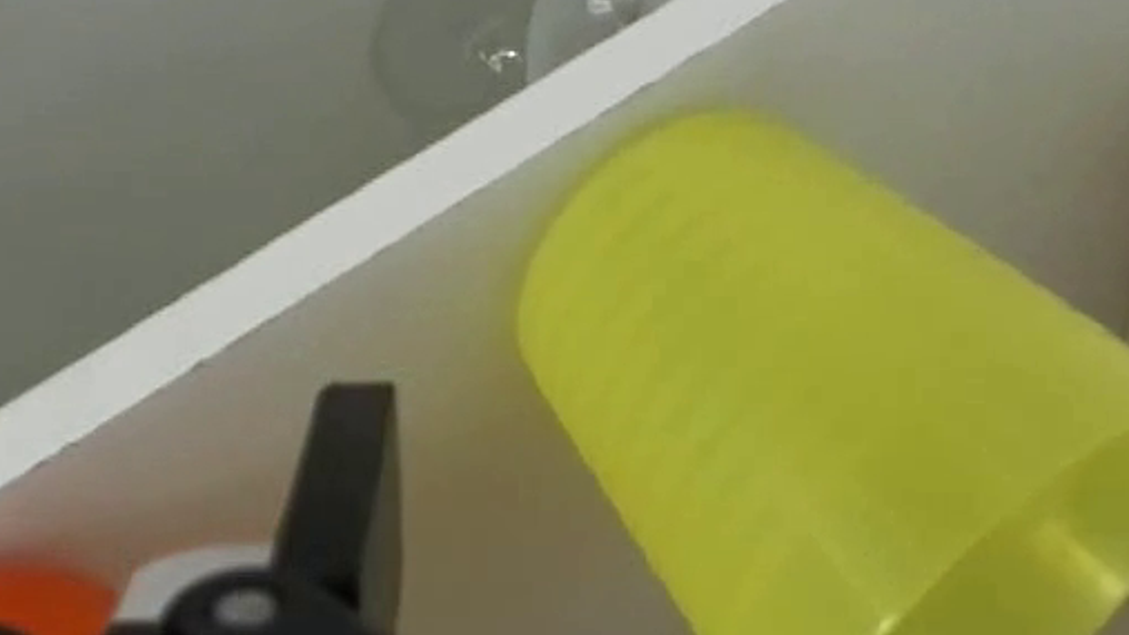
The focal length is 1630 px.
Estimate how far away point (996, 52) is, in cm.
30.5
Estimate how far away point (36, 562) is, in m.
0.227
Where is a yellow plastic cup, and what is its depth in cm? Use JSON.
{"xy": [905, 469], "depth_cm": 20.5}
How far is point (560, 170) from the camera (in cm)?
24.5
